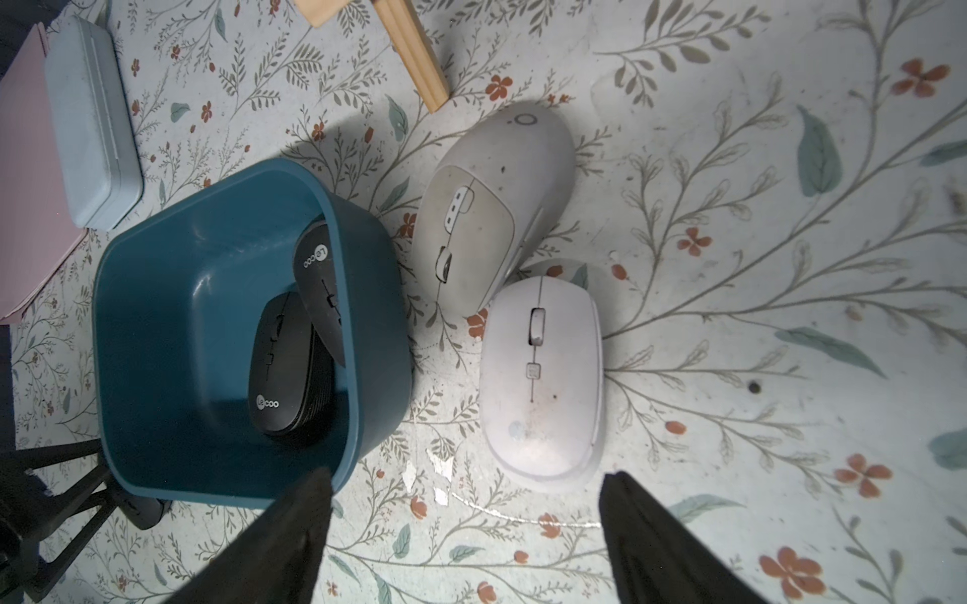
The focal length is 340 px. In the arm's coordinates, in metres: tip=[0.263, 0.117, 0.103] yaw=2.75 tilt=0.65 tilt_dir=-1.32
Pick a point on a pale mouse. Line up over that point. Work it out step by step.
Pale mouse: at (542, 376)
Where the gripper would land: (528, 422)
Error right in the picture ~ 0.006 m
Error up in the picture ~ 0.020 m
Picture right, in the arm's axes = (cos(yaw), sin(yaw)) = (cos(2.75), sin(2.75)) = (-0.924, 0.382)
Picture up, in the arm's axes = (-sin(yaw), cos(yaw)) = (-0.382, -0.924)
Move = error right * picture right + error up * picture up = 0.006 * (-0.924, 0.382) + 0.020 * (-0.382, -0.924) = (-0.013, -0.016) m
New position = tip + move = (0.263, 0.117) + (-0.013, -0.016) = (0.250, 0.101) m
Distance to move = sqrt((-0.013)**2 + (-0.016)**2) = 0.021 m
Already lined up (within 0.02 m)? 0.021 >= 0.02, so no
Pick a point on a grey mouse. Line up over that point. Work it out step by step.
Grey mouse: at (492, 210)
Where the gripper would land: (528, 422)
Error right in the picture ~ -0.014 m
Error up in the picture ~ 0.088 m
Picture right, in the arm's axes = (cos(yaw), sin(yaw)) = (cos(2.75), sin(2.75)) = (-0.924, 0.382)
Picture up, in the arm's axes = (-sin(yaw), cos(yaw)) = (-0.382, -0.924)
Move = error right * picture right + error up * picture up = -0.014 * (-0.924, 0.382) + 0.088 * (-0.382, -0.924) = (-0.021, -0.087) m
New position = tip + move = (0.263, 0.117) + (-0.021, -0.087) = (0.242, 0.030) m
Distance to move = sqrt((-0.021)**2 + (-0.087)**2) = 0.089 m
Already lined up (within 0.02 m)? 0.089 >= 0.02, so no
